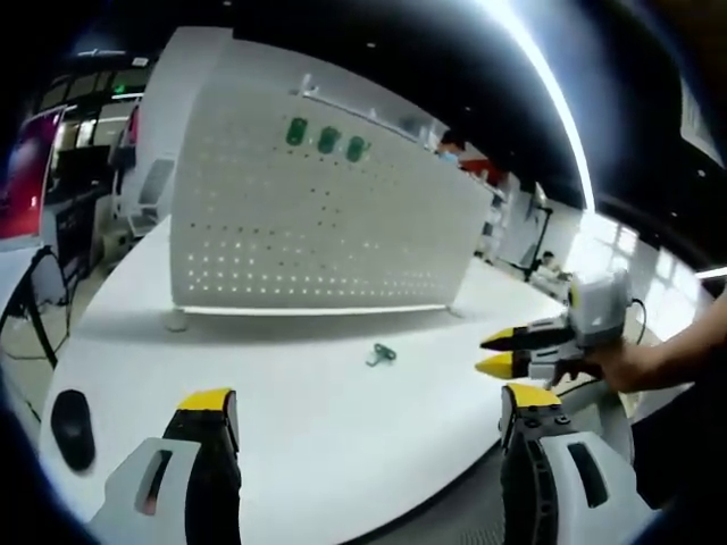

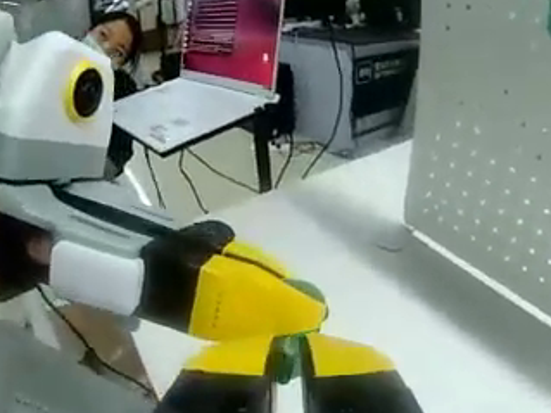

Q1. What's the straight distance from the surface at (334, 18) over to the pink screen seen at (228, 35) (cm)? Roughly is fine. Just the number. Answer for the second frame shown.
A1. 237

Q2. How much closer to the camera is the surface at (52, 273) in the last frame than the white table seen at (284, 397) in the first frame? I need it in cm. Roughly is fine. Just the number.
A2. 16

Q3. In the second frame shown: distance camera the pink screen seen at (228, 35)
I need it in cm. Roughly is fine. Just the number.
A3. 70

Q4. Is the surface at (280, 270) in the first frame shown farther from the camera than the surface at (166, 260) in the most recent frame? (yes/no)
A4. yes

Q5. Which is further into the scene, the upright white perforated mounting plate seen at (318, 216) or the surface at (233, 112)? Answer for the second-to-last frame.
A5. upright white perforated mounting plate seen at (318, 216)

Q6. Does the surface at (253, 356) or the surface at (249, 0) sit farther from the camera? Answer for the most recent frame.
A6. surface at (249, 0)

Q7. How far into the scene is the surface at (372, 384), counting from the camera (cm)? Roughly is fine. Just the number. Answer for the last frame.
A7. 8

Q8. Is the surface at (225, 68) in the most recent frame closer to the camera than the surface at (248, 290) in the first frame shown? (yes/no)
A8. no

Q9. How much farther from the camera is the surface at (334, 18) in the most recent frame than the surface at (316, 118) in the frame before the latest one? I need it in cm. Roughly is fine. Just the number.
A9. 236

